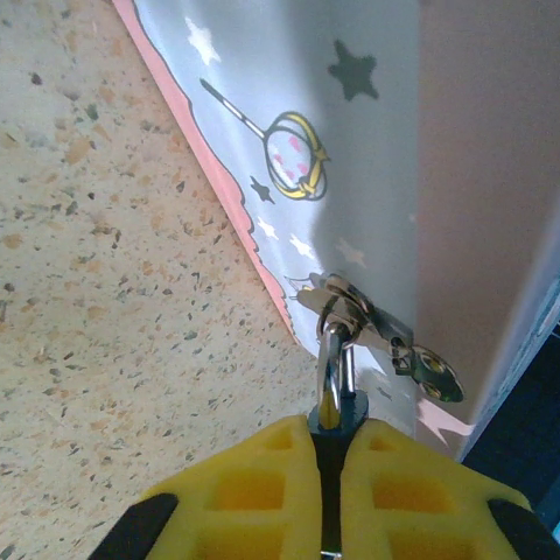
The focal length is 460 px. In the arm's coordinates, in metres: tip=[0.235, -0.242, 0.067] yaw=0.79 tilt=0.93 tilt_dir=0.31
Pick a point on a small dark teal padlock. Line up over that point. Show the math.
Small dark teal padlock: pixel (337, 415)
Going straight down, the gripper lands at: (164, 305)
Error right in the picture ≈ 0.002 m
Error up in the picture ≈ 0.009 m, ignoring height (the point only appears below the landing spot because of the viewpoint)
Picture right, in the arm's axes = (cos(yaw), sin(yaw)) = (cos(0.79), sin(0.79)) = (0.704, 0.710)
Picture up, in the arm's axes = (-sin(yaw), cos(yaw)) = (-0.710, 0.704)
Move = error right * picture right + error up * picture up = 0.002 * (0.704, 0.710) + 0.009 * (-0.710, 0.704) = (-0.005, 0.008) m
New position = tip + move = (0.235, -0.242) + (-0.005, 0.008) = (0.230, -0.234) m
Distance to move = sqrt((-0.005)^2 + 0.008^2) = 0.009 m
Lined up to begin with (within 0.02 m)? 0.009 < 0.02, so yes
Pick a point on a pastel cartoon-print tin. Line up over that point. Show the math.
Pastel cartoon-print tin: pixel (337, 139)
Going straight down, the gripper lands at: (164, 305)
Error right in the picture ≈ 0.016 m
Error up in the picture ≈ 0.058 m
Picture right, in the arm's axes = (cos(yaw), sin(yaw)) = (cos(0.79), sin(0.79)) = (0.704, 0.710)
Picture up, in the arm's axes = (-sin(yaw), cos(yaw)) = (-0.710, 0.704)
Move = error right * picture right + error up * picture up = 0.016 * (0.704, 0.710) + 0.058 * (-0.710, 0.704) = (-0.030, 0.052) m
New position = tip + move = (0.235, -0.242) + (-0.030, 0.052) = (0.205, -0.190) m
Distance to move = sqrt((-0.030)^2 + 0.052^2) = 0.060 m
Lined up to begin with (within 0.02 m)? 0.060 >= 0.02, so no
